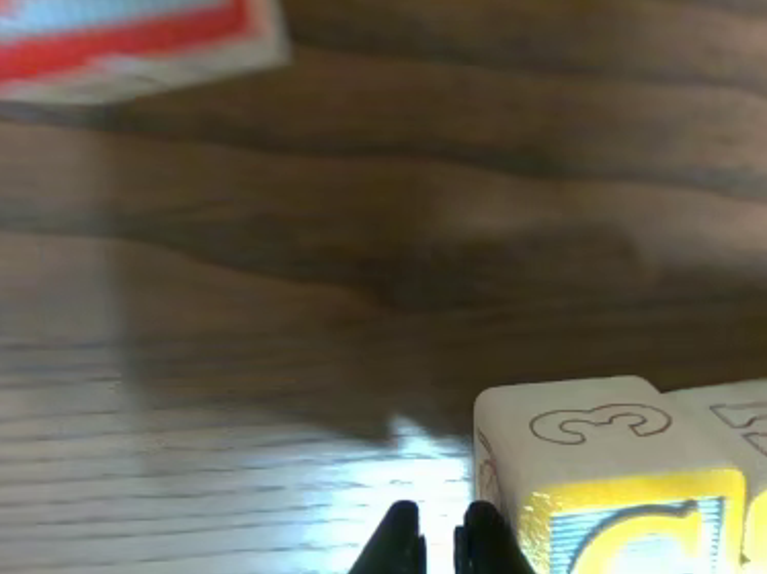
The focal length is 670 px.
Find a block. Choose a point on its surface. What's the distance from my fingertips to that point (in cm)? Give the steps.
Where the fingertips would meet: pixel (428, 539), depth: about 9.5 cm
Block: pixel (616, 488), depth: about 8.1 cm
Forward = object depth - fingertip depth = 8.1 - 9.5 = -1.4 cm
Right of the fingertips: about 2.3 cm
Down from the fingertips: about -1.1 cm
Distance = sqrt(forward^2 + right^2 + down^2) = sqrt((-1.4)^2 + 2.3^2 + (-1.1)^2) = 2.9 cm
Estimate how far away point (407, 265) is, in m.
0.102
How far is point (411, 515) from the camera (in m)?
0.088
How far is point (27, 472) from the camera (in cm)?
10.3
